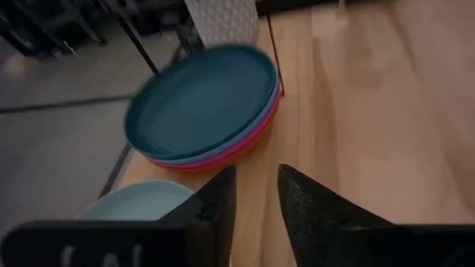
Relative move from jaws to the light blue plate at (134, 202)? 0.122 metres to the left / 0.098 metres down / 0.118 metres forward
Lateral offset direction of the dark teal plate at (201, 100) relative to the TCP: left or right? Left
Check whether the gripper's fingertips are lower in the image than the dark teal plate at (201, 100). Yes
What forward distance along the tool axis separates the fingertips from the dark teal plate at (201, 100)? Around 0.220 metres
